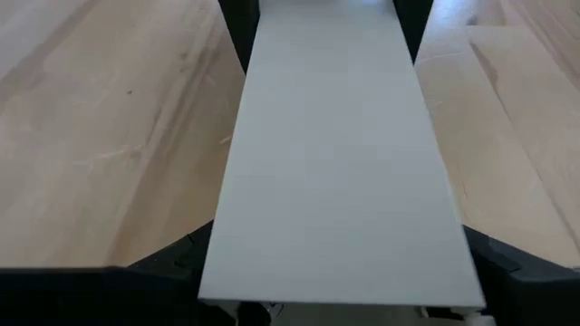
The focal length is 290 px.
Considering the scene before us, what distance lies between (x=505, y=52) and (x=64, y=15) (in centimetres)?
29.9

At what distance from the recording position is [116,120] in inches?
5.78

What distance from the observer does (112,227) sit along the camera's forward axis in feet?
0.369

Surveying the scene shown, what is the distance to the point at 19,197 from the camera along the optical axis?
0.395 ft

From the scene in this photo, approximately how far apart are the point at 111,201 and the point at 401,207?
0.113 m

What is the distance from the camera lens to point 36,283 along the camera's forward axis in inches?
1.39

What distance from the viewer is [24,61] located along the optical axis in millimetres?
177

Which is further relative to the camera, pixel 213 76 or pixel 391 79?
pixel 213 76

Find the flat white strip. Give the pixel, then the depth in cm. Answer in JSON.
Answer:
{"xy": [335, 163], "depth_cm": 6.9}

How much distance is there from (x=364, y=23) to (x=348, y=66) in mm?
28

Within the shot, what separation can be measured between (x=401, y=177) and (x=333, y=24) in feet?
0.223

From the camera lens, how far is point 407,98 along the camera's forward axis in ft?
0.268

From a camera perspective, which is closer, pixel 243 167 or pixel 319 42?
pixel 243 167

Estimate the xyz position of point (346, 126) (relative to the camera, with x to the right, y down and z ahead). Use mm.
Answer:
(14, -10, 76)

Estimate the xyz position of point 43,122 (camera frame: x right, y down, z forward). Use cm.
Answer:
(-12.5, -2.1, 14.6)

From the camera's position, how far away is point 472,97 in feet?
0.509

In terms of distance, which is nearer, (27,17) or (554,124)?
(554,124)

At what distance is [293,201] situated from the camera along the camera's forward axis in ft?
0.209
